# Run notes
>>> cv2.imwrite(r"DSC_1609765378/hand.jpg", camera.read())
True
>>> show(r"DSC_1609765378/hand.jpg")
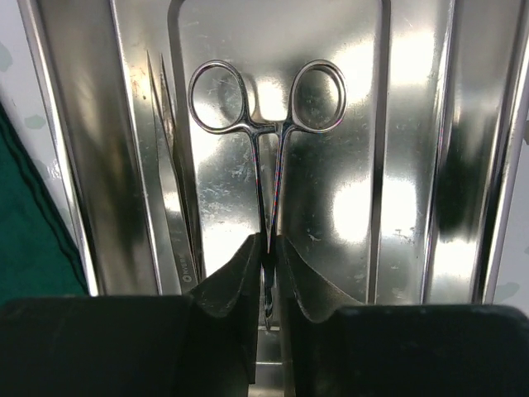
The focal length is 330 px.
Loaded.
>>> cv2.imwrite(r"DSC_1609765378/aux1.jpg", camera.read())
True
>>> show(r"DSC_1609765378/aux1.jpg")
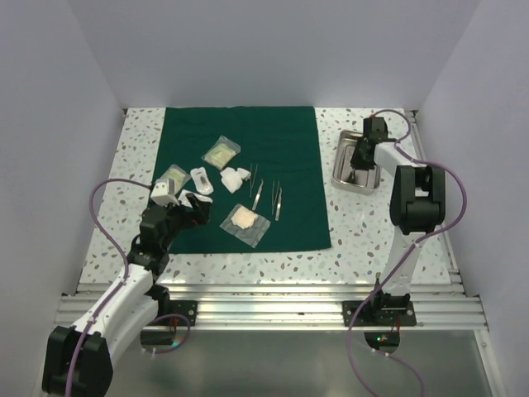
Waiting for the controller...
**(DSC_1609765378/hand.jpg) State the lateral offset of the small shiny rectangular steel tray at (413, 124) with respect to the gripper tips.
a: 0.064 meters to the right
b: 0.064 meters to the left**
a

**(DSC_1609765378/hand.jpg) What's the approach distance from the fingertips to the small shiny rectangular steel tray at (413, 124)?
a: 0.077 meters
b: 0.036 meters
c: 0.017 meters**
b

